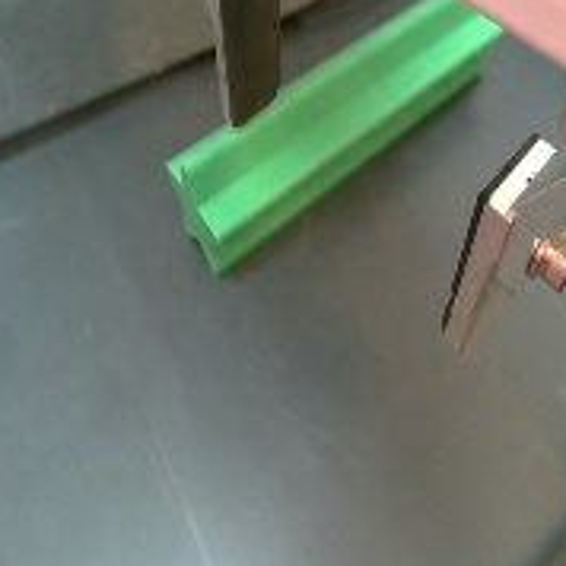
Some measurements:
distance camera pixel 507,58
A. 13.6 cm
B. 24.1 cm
B
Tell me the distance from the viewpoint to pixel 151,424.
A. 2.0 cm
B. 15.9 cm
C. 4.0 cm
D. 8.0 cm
B
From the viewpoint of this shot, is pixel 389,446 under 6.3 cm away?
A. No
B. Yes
A
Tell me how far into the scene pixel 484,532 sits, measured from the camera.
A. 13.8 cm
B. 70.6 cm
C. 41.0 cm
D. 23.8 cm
A
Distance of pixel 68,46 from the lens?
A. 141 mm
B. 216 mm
B
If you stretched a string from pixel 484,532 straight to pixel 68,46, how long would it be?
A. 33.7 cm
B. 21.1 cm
B
